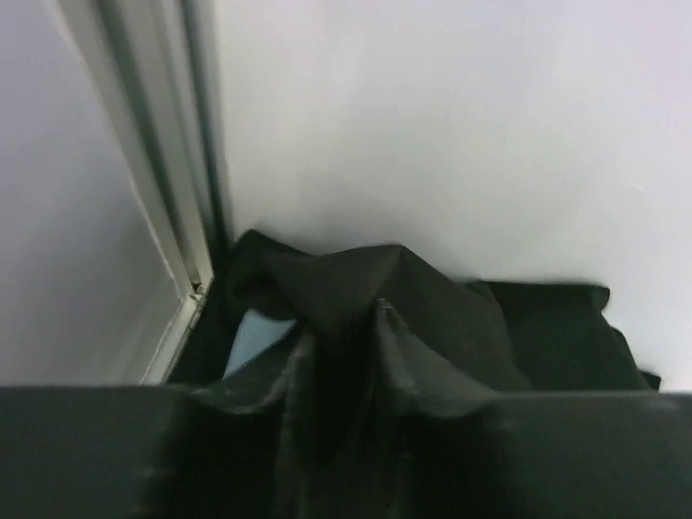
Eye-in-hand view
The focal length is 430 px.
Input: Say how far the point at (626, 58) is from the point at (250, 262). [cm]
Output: 17.5 centimetres
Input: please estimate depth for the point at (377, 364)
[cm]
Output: 11.0 centimetres
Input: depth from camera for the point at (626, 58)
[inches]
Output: 4.2 inches
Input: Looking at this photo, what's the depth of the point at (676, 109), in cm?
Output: 11.6 centimetres
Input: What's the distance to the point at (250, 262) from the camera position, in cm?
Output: 22.0 centimetres
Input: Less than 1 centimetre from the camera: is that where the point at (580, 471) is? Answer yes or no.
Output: no
